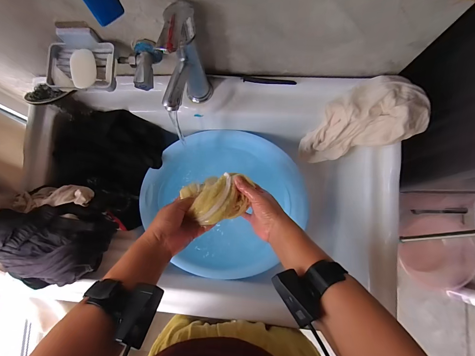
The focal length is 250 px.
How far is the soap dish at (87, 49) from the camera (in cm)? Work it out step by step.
Edge pixels: (47, 61), (116, 61)
True size: about 12.4 cm
Apparent size = 116 - 47 = 69 px
Depth = focal length * true size / apparent size = 250 * 12.4 / 69 = 44.9 cm
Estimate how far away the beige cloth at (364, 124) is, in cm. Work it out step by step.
Edge pixels: (299, 142), (430, 106)
True size: about 30.1 cm
Apparent size = sqrt((430 - 299)^2 + (142 - 106)^2) = 136 px
Depth = focal length * true size / apparent size = 250 * 30.1 / 136 = 55.3 cm
